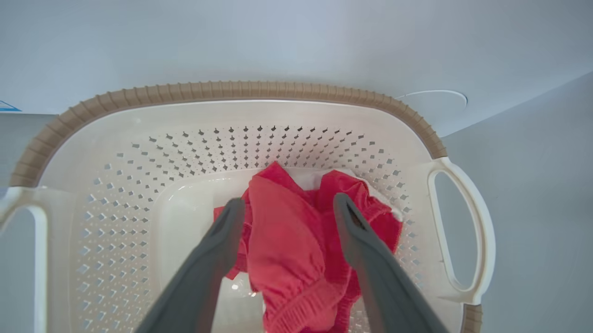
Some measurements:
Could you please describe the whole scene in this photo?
A white plastic basket with small holes in its sides, a tan rim and white handles is seen from above, with crumpled red fabric lying inside it. Two dark gripper fingers reach in from the bottom of the view, over the fabric. The surfaces around the basket are plain and pale bluish grey.

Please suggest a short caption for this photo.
Gripper above red fabric in a basket

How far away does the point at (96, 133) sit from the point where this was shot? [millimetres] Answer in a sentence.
The point at (96, 133) sits about 132 mm away.

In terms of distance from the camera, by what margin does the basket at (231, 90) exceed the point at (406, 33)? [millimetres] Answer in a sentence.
That's about 34 mm.

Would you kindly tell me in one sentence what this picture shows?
The picture shows a gripper's two dark fingers over a crumpled red cloth item in a white perforated basket with a tan rim.

